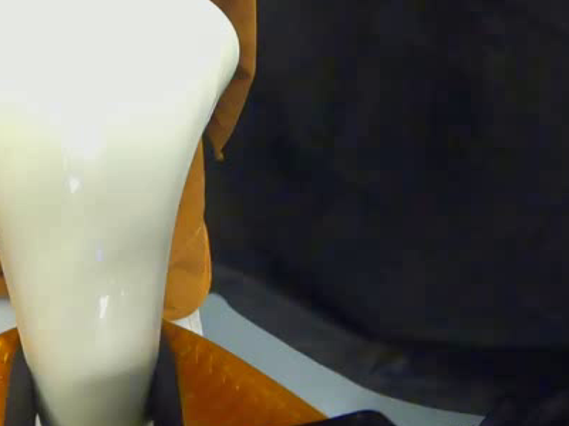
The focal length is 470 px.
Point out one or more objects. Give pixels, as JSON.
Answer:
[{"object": "steamer", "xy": [77, 171]}]

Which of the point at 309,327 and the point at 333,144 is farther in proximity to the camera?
the point at 309,327

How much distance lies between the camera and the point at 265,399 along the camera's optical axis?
104mm

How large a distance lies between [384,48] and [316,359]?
2.237ft

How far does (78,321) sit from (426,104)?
53.5 centimetres

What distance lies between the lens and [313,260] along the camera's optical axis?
83.3 cm

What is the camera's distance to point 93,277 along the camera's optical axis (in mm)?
106

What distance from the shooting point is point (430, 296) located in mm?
714

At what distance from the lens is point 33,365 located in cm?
10.4

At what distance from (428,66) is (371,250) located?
13.29 inches

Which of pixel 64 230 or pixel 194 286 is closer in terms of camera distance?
pixel 64 230

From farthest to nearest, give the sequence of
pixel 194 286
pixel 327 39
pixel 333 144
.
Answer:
pixel 333 144 → pixel 327 39 → pixel 194 286

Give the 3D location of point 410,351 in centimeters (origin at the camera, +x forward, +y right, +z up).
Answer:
(80.1, 25.0, -28.7)

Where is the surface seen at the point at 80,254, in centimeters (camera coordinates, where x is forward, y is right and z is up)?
(10.5, -4.8, -1.3)

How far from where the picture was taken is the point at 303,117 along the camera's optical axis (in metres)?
0.663

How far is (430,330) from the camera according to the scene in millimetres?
749

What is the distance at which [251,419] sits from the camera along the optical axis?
9.6 centimetres

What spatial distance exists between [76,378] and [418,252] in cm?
63.6
